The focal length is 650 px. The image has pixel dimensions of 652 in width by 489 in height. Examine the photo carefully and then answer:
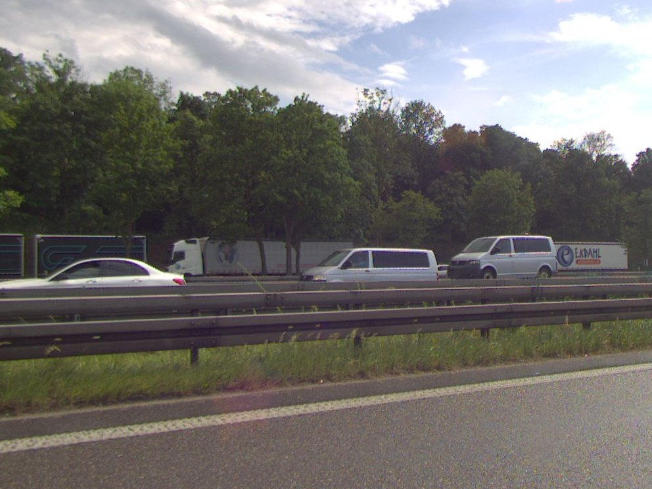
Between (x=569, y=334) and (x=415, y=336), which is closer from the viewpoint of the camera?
(x=415, y=336)

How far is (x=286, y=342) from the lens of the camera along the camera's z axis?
7.17 m

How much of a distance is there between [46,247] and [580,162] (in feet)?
191

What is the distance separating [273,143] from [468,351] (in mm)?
34096

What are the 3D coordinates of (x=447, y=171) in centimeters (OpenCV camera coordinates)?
(1498, -862, 7816)

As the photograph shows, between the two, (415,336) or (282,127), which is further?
(282,127)

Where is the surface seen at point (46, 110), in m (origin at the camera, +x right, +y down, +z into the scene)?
(-24.09, -11.18, 58.54)

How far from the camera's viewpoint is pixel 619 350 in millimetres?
8783

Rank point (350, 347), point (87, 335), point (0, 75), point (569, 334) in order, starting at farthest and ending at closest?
point (0, 75) > point (569, 334) > point (350, 347) > point (87, 335)

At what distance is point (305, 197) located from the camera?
42545 millimetres

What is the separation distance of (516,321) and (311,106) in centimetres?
3380

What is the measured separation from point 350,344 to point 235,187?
3387 centimetres

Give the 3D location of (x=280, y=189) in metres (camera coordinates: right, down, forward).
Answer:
(-2.60, -3.13, 38.80)

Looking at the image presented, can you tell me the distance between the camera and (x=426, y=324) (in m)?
8.01

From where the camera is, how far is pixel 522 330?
9173mm

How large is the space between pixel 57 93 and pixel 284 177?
32.6 m

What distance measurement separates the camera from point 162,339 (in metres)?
6.56

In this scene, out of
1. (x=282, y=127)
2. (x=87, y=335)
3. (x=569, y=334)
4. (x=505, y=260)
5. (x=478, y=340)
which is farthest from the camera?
(x=282, y=127)

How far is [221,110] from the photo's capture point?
1636 inches

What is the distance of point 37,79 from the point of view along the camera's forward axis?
72.2m

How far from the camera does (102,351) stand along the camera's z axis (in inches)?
285

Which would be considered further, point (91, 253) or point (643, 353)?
point (91, 253)

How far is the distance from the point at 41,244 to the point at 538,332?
157 feet
